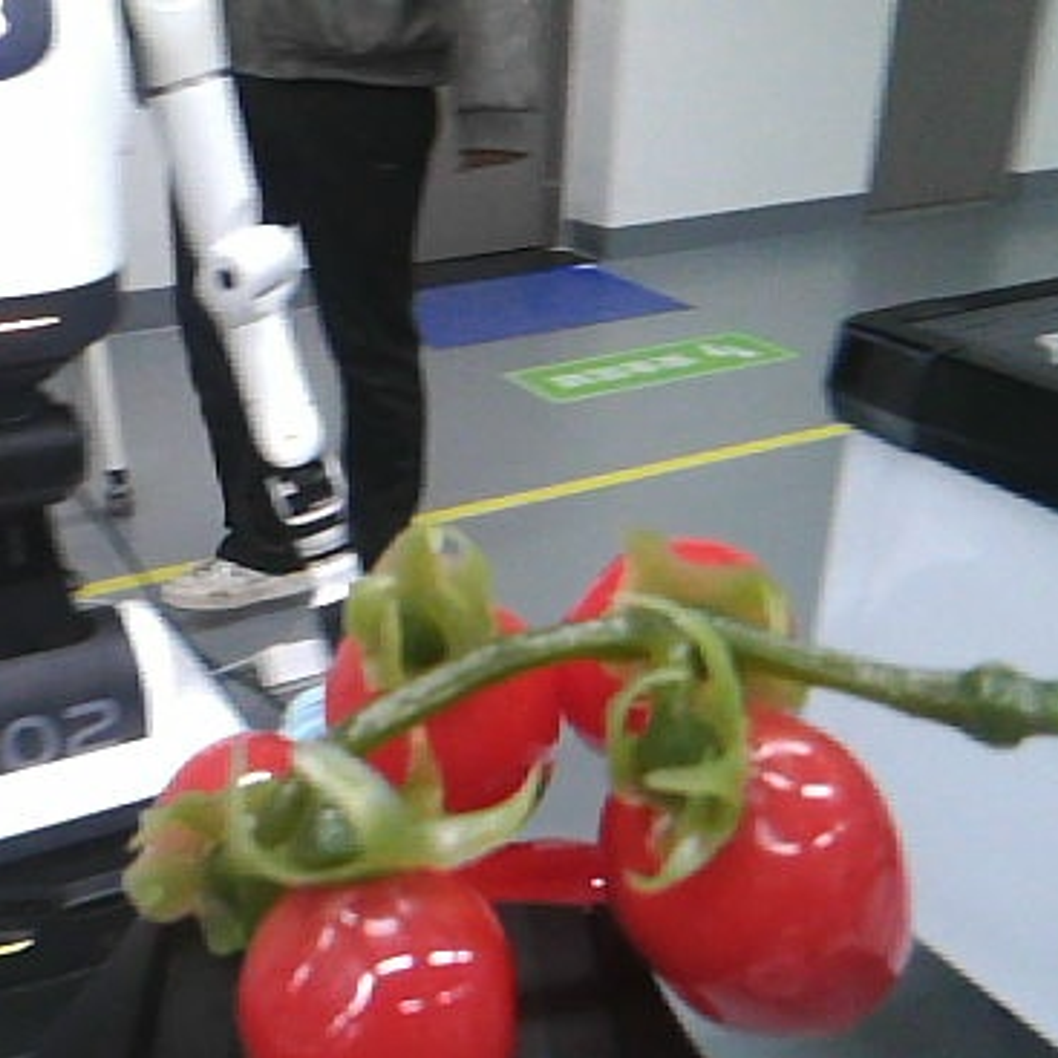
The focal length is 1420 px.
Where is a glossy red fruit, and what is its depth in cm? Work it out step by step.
Location: (788, 938)
Opposite edges: (648, 959), (889, 817)
Size in the image = sqrt((889 - 648)^2 + (959 - 817)^2) = 280 px
Physical size ≈ 2.1 cm
Distance = focal length * physical size / size in the image = 1420 * 2.1 / 280 = 10.7 cm
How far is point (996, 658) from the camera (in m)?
1.140
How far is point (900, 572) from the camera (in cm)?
121.5
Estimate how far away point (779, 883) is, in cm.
10.1
